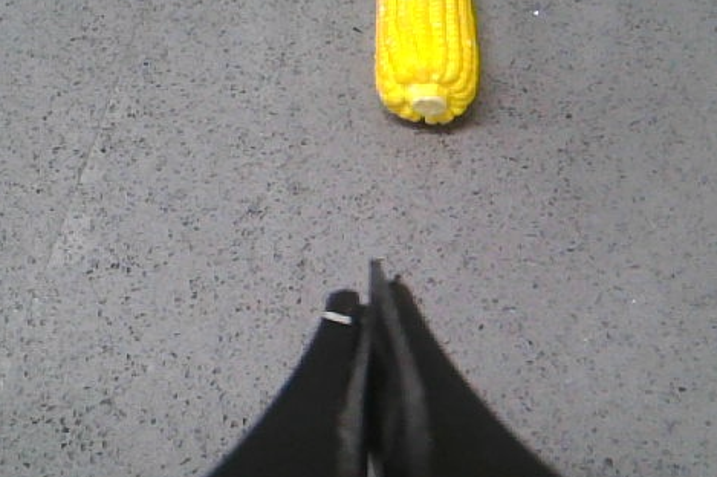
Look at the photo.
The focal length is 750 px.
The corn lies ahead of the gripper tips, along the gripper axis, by 25.1 cm.
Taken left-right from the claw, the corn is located 2.7 cm right.
